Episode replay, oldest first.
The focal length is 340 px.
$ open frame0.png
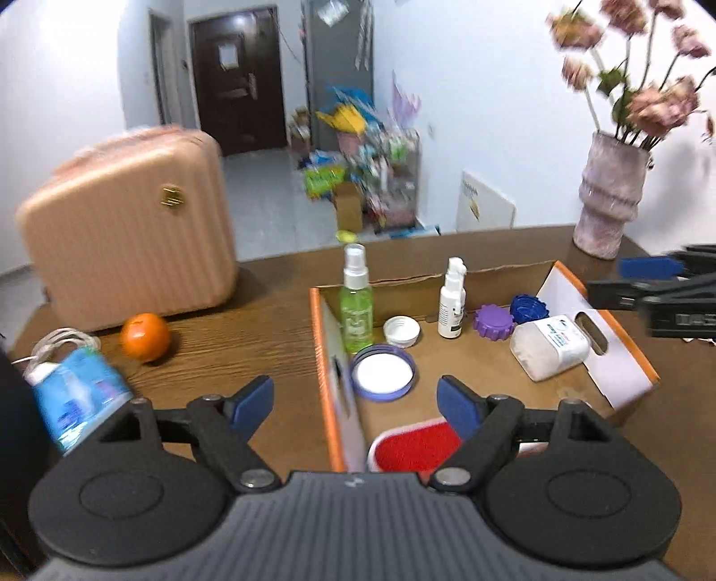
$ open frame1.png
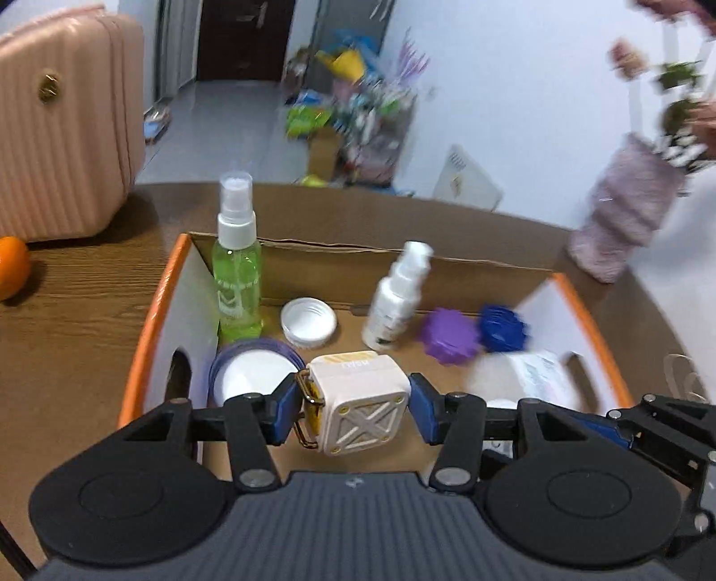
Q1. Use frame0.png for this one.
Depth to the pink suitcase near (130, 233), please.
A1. Approximately 32 centimeters.

